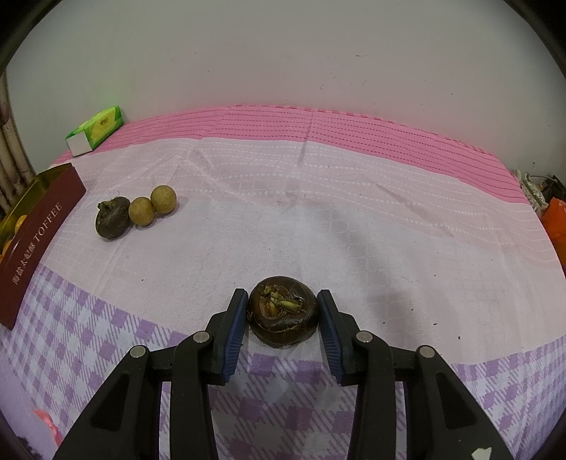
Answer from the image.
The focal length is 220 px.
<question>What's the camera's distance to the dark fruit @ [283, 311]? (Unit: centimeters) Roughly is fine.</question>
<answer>10 cm</answer>
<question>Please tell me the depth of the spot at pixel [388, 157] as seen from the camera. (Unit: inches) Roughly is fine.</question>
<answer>10 in</answer>
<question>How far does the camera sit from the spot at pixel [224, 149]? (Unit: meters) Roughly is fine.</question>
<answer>0.24 m</answer>
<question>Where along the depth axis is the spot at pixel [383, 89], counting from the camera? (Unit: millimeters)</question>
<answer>288 mm</answer>
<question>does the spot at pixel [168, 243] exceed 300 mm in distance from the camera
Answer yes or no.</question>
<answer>no</answer>
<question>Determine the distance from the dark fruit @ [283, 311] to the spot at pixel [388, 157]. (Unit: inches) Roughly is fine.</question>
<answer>10 in</answer>
